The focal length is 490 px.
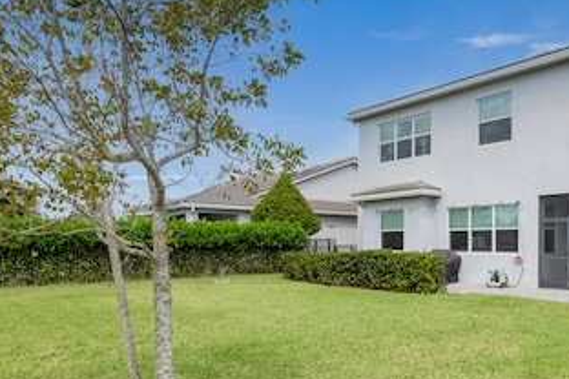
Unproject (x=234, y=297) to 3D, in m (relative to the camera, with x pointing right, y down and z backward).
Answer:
(-1.10, 2.68, -12.28)

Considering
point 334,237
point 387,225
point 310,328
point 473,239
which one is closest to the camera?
point 310,328

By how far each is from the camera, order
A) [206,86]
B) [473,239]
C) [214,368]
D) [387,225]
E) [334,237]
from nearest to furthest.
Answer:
[206,86], [214,368], [473,239], [387,225], [334,237]

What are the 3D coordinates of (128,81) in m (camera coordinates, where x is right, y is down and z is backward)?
(-1.10, -0.79, -4.11)

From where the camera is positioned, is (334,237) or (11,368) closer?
(11,368)

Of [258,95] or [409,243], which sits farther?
[409,243]

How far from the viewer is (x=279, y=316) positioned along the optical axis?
9.20m

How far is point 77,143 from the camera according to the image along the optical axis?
3.90 meters

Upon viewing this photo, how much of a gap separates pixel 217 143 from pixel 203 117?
24 cm

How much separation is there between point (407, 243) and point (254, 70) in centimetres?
1220

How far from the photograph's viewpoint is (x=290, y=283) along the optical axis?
15.6 meters

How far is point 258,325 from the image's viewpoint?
8.40m

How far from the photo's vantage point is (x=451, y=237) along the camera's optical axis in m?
14.9

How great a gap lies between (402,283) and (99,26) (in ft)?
31.8

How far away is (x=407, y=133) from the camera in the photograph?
1682 cm

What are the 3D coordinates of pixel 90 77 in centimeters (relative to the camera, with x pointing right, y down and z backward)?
(-132, -78, -398)

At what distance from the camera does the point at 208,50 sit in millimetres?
4440

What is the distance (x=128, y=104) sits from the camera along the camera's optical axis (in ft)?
13.4

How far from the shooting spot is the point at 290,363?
575 centimetres

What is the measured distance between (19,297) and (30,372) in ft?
26.8

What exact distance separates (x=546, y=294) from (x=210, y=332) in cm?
821

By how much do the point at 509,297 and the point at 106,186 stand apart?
9.56 meters

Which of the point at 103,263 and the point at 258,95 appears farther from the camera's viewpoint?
the point at 103,263
